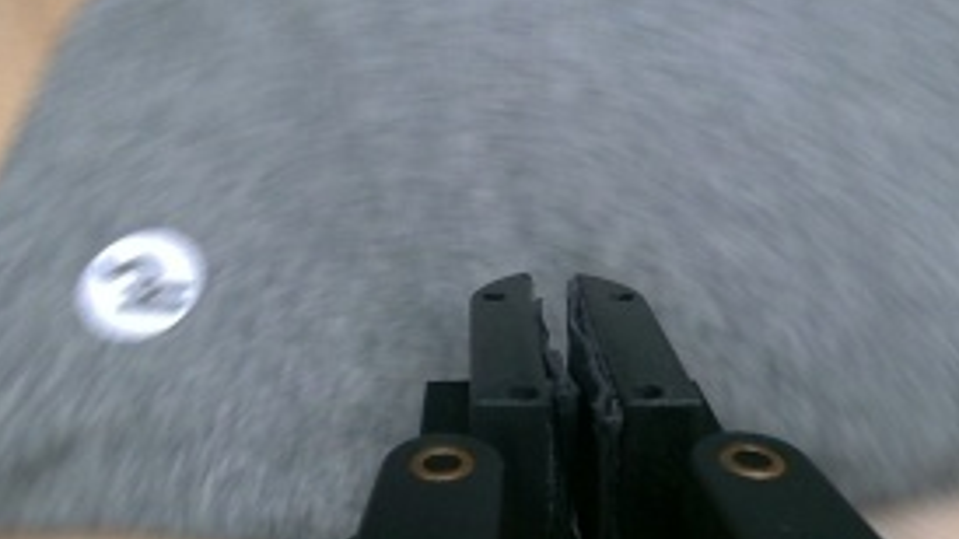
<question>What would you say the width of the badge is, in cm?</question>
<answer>2cm or so.</answer>
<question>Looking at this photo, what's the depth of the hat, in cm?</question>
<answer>Somewhere near 13cm.</answer>
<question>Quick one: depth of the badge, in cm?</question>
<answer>About 12cm from the camera.</answer>
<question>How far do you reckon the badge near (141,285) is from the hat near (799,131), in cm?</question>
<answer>Somewhere around 11cm.</answer>
